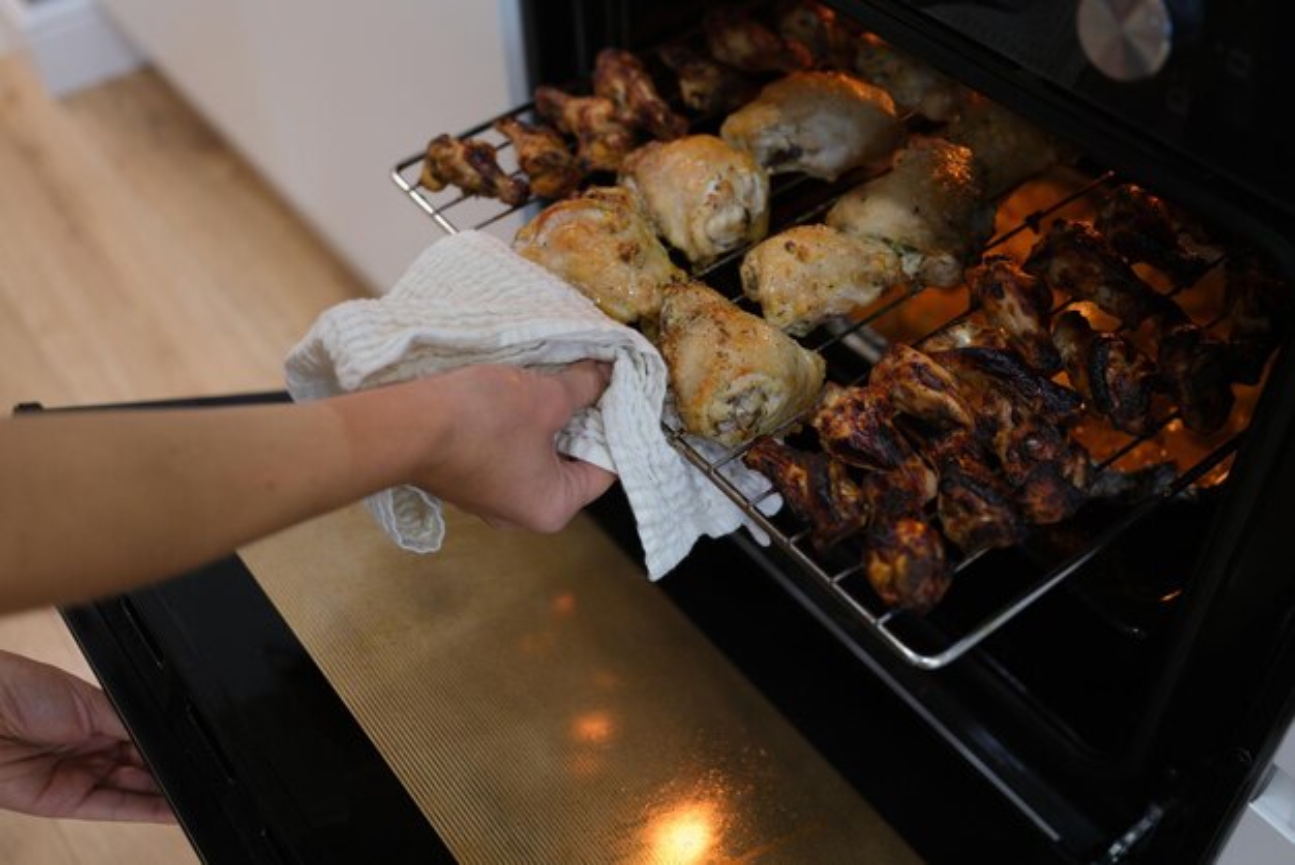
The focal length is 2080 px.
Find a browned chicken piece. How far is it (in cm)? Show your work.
Location: (816, 125)
Edge pixels: (720, 127), (898, 123)
Apparent size = √((898 - 720)² + (127 - 123)²) = 178 px
Physical size ≈ 11.3 cm
Distance = focal length × physical size / apparent size = 2080 × 11.3 / 178 = 132.0 cm
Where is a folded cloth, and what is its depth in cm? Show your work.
Location: (522, 332)
Edge pixels: (344, 303), (774, 510)
Apparent size = √((774 - 344)² + (510 - 303)²) = 477 px
Physical size ≈ 26.3 cm
Distance = focal length × physical size / apparent size = 2080 × 26.3 / 477 = 114.7 cm
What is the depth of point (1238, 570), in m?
1.054
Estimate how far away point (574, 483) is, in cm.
115.2
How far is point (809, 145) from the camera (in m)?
1.315
